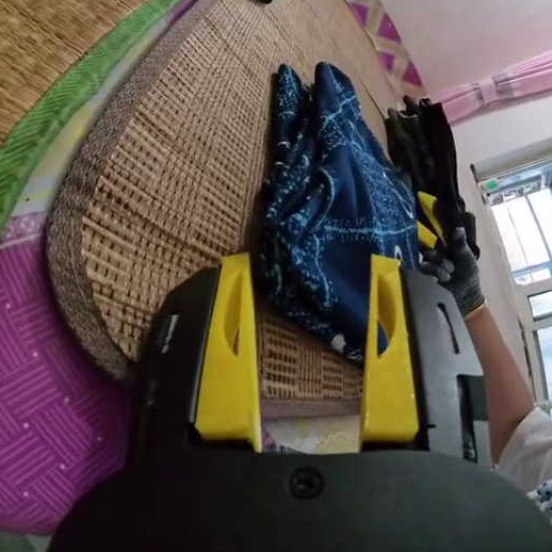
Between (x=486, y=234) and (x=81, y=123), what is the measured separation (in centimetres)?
211.6

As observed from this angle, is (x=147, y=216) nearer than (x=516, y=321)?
Yes

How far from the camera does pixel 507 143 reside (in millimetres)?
1679

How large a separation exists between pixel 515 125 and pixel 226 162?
2581 mm

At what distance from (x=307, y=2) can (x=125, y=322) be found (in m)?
0.930

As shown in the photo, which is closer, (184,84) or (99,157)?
(99,157)

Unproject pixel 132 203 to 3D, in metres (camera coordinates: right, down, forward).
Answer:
(-0.087, -0.042, 0.168)

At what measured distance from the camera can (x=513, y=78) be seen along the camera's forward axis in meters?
1.522

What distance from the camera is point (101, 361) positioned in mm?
134

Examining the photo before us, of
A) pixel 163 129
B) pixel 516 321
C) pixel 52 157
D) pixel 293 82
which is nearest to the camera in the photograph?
pixel 52 157

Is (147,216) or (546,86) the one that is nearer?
(147,216)

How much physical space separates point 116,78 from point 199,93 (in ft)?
0.279

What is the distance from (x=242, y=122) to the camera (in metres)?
0.278

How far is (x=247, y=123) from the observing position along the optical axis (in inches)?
11.25

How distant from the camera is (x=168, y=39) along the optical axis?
208 mm

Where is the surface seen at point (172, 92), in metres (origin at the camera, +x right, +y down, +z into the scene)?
(-0.088, -0.145, 0.208)

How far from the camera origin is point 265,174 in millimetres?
292

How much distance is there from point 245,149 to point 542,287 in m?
2.094

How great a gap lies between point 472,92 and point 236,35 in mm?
2441

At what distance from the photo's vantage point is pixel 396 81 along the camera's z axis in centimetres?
209.8

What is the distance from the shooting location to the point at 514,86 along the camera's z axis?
5.120 feet

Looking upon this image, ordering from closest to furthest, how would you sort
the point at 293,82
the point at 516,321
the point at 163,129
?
the point at 163,129 → the point at 293,82 → the point at 516,321

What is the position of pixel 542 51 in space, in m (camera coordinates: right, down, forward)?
(2.108, -1.807, 1.332)
